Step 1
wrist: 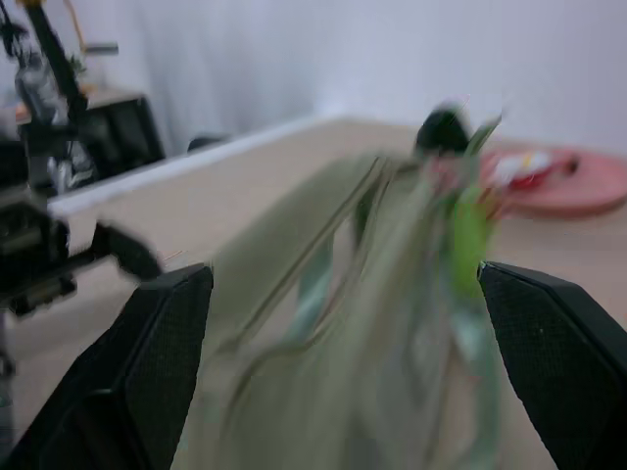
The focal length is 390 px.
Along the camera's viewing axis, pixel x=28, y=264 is 20.6 centimetres out.
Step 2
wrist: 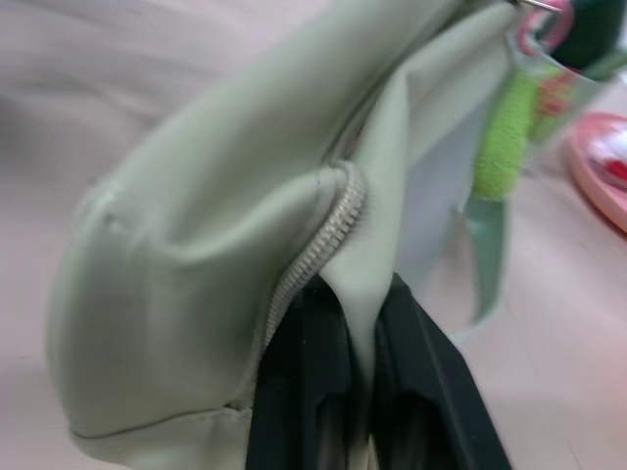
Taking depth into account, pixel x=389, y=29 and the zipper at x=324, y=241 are 5.2 centimetres apart.
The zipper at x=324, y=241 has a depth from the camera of 7.1 centimetres.
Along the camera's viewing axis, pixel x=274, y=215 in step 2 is 7.0 centimetres out.
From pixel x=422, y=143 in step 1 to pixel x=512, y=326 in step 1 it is 35.6 centimetres.
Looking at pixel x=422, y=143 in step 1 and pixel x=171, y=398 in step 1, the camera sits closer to pixel x=171, y=398 in step 1.
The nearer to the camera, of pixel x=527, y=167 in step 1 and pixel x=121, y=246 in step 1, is pixel x=121, y=246 in step 1.
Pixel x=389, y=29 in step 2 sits 8.6 centimetres from the camera.
